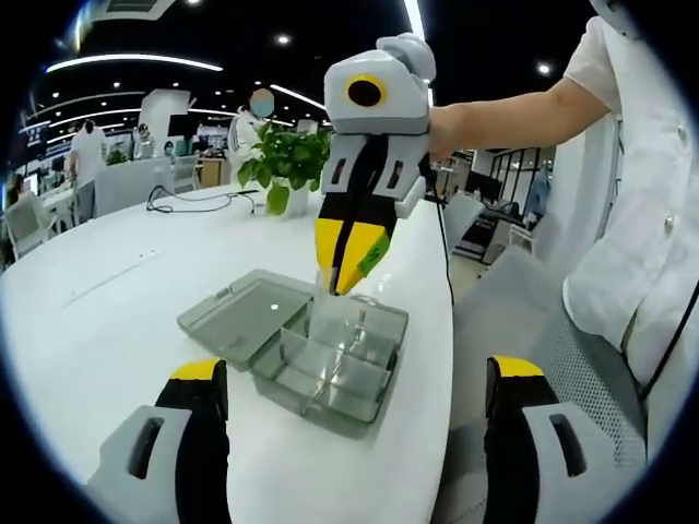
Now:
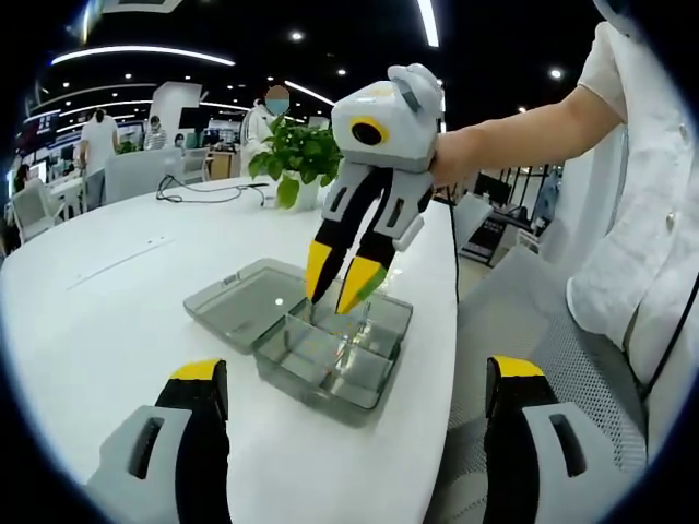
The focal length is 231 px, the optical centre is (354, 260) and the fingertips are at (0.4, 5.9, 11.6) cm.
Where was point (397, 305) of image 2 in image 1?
[391, 312]
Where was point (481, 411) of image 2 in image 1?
[479, 412]
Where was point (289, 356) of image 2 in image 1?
[286, 370]
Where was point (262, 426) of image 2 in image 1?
[262, 440]
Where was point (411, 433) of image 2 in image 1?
[411, 442]
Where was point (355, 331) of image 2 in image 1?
[351, 341]
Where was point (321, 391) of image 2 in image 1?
[319, 404]
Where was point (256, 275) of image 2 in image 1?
[248, 288]
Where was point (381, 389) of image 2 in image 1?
[380, 399]
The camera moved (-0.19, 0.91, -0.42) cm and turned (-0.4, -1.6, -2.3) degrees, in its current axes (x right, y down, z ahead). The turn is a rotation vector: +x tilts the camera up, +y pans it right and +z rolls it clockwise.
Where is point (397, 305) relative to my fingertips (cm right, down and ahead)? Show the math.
In image 1: (391, 312)
Lens distortion: small
With the camera's turn undone = (391, 312) rotated by (0.4, 1.6, 2.3) degrees = (395, 312)
Parallax in y = 312 − 305 = 7 px, too small to triangulate
Depth by eye ≈ 28.0 cm
Right of the camera = (x − centre x) × depth / focal length = (397 − 354) × 28.0 / 231 = 5.2 cm
Down from the camera = (y − centre y) × depth / focal length = (305 − 260) × 28.0 / 231 = 5.5 cm
From the fingertips = (right, down, depth) − fingertips = (5.2, 5.5, 28.0) − (0.4, 5.9, 11.6) = (4.8, -0.4, 16.4) cm
Would closing now pinch that exact spot? no
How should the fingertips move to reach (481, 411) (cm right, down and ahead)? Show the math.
In image 1: (479, 412)
Lens distortion: too large to triangulate
Depth by eye ≈ 18.1 cm
Right of the camera ≈ 13.7 cm
Down from the camera ≈ 16.2 cm
From the fingertips = (right, down, depth) − fingertips = (13.7, 16.2, 18.1) − (0.4, 5.9, 11.6) = (13.3, 10.3, 6.5) cm
Would closing now pinch that exact spot? no
